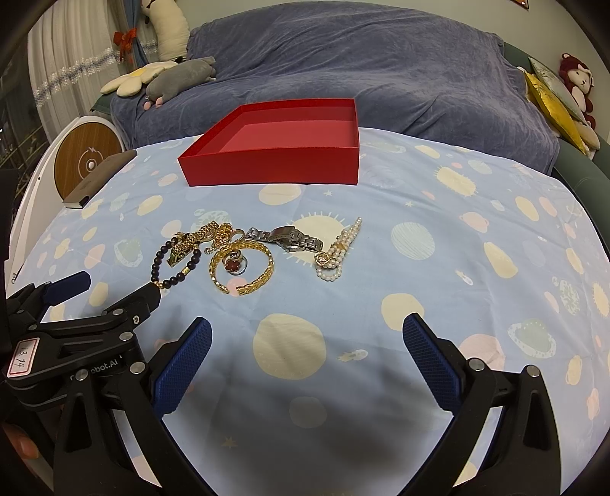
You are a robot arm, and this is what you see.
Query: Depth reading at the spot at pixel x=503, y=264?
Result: 17.7 centimetres from the camera.
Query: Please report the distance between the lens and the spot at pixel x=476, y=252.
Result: Around 19.3 centimetres.
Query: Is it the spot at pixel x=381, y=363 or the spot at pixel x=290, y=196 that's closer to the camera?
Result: It looks like the spot at pixel x=381, y=363 is nearer.
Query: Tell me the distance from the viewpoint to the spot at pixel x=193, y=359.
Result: I'd estimate 8.5 centimetres.
